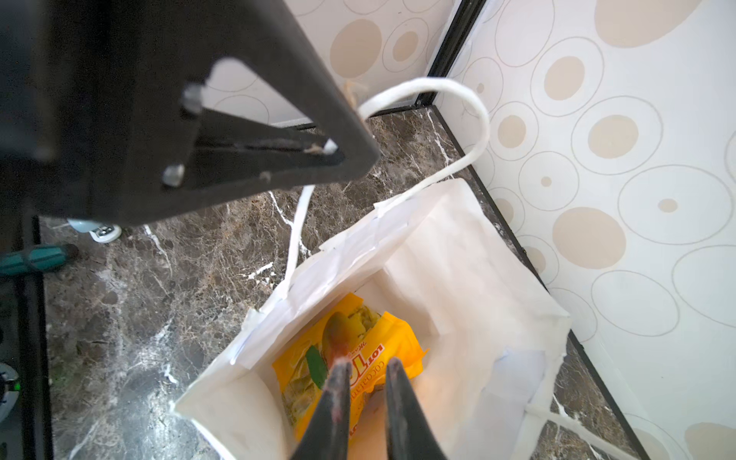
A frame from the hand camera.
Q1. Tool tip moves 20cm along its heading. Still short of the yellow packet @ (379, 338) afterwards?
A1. no

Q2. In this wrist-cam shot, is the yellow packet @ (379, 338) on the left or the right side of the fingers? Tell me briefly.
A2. right

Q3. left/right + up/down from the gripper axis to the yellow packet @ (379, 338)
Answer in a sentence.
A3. The gripper should go 1.4cm right and 12.1cm down.

